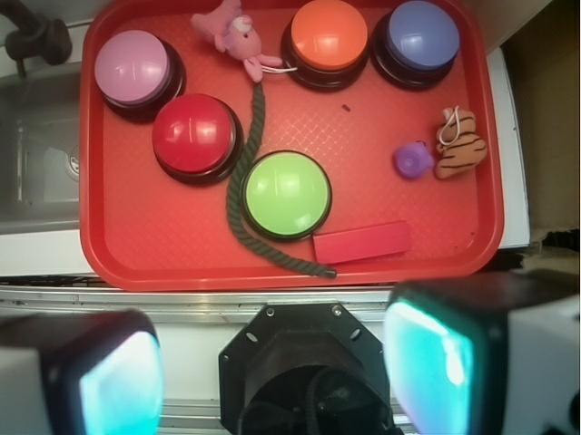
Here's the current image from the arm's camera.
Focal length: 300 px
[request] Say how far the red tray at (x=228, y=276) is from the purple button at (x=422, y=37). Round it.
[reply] about 28 centimetres
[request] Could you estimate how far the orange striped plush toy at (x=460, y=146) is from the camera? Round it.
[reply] about 26 centimetres
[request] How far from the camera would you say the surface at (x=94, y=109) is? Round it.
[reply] about 28 centimetres
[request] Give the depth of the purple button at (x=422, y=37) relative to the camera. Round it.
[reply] about 26 centimetres
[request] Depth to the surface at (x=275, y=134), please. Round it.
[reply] about 29 centimetres
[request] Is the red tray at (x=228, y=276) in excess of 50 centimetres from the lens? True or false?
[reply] false
